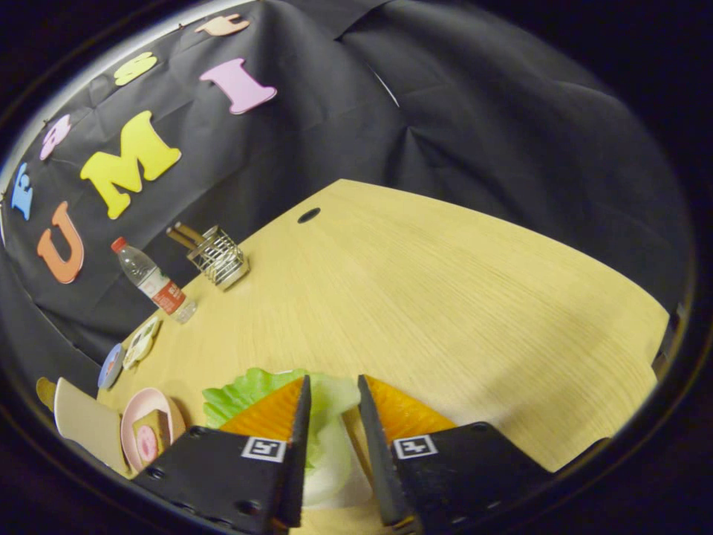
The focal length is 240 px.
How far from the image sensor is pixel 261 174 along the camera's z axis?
0.669 metres

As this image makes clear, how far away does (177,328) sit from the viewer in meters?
0.385

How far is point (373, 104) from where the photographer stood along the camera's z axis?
2.107 feet

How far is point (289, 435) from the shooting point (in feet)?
0.238

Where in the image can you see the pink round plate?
[130, 428]

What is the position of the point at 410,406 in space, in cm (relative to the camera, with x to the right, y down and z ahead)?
(2.9, 8.1, 10.0)

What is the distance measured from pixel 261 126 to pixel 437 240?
2.317ft

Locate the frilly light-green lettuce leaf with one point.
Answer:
(321, 420)

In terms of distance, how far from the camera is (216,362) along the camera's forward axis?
0.802ft

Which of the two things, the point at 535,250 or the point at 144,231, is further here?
the point at 144,231

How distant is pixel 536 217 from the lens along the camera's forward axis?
1.787 feet

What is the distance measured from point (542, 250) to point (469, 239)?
0.273ft

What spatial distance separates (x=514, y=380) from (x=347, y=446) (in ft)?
0.369

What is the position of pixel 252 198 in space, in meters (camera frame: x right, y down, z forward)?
(-0.333, -0.260, 0.692)

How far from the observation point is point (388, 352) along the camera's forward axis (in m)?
0.170

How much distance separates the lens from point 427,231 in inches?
10.85

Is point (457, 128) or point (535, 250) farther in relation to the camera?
point (457, 128)

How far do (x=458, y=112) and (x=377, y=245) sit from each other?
582mm

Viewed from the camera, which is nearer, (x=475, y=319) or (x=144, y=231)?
(x=475, y=319)

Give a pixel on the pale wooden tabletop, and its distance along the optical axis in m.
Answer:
(437, 296), 0.194 m
